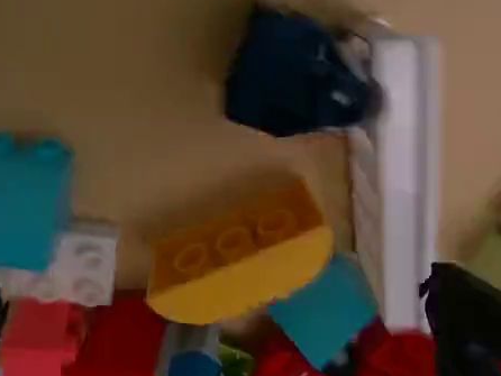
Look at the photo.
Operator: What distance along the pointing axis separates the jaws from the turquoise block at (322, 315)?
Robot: 1.7 inches
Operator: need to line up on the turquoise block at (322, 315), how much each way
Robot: 1.6 inches to the right / 2.4 inches down
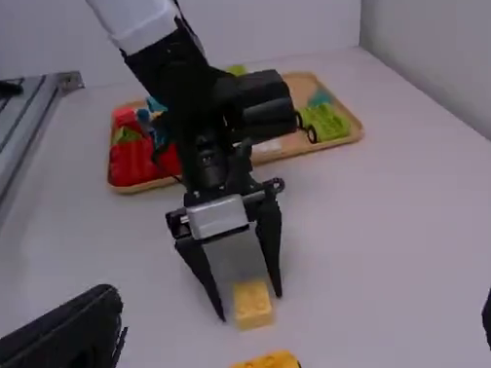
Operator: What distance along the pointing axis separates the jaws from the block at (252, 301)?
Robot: 7.2 inches
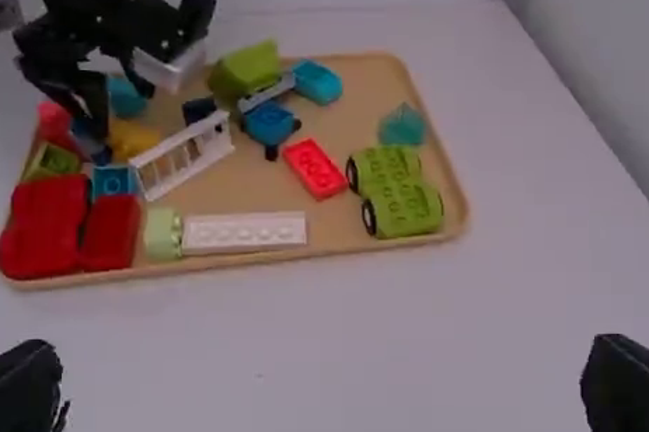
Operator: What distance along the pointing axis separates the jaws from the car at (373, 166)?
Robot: 14.0 inches
